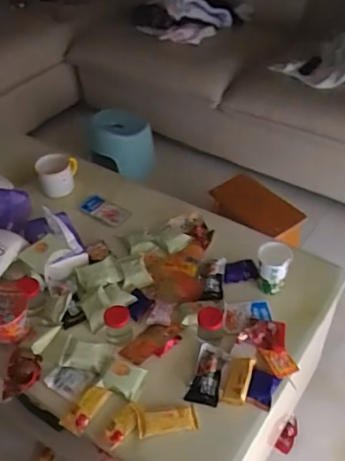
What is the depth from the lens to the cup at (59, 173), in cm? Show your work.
Opposite edges: (56, 152), (56, 198)
Actual size across the line of sight ≈ 11.8 cm
Apparent size = 198 − 152 = 46 px
Focal length ≈ 500 px
Depth = focal length × actual size ÷ apparent size = 500 × 11.8 ÷ 46 = 128.3 cm
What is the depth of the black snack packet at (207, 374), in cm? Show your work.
Opposite edges: (217, 348), (199, 404)
Actual size across the line of sight ≈ 10.6 cm
Apparent size = √((217 − 199)² + (404 − 348)²) = 59 px
Depth = focal length × actual size ÷ apparent size = 500 × 10.6 ÷ 59 = 89.8 cm
